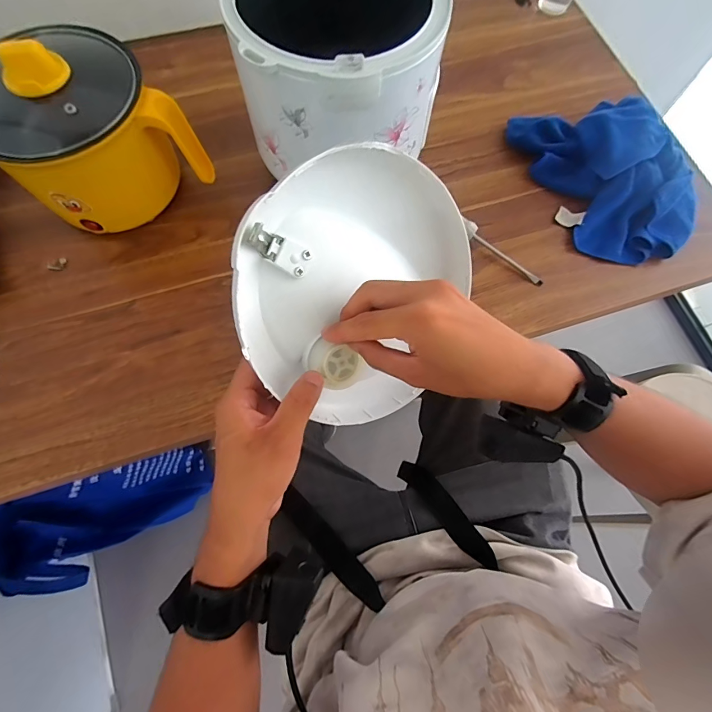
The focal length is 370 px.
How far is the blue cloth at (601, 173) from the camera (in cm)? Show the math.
Opposite edges: (540, 116), (636, 266)
Actual span ~ 22.4 cm
Apparent span = sqrt((636 - 540)**2 + (266 - 116)**2) = 178 px
Depth = focal length * actual span / apparent span = 370 * 22.4 / 178 = 46.6 cm
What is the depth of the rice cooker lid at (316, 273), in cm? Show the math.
Opposite edges: (351, 144), (351, 425)
Actual span ~ 22.8 cm
Apparent span = 425 - 144 = 281 px
Depth = focal length * actual span / apparent span = 370 * 22.8 / 281 = 30.0 cm
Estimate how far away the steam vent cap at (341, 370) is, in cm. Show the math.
Opposite edges: (340, 345), (340, 389)
Actual span ~ 3.5 cm
Apparent span = 389 - 345 = 44 px
Depth = focal length * actual span / apparent span = 370 * 3.5 / 44 = 29.4 cm
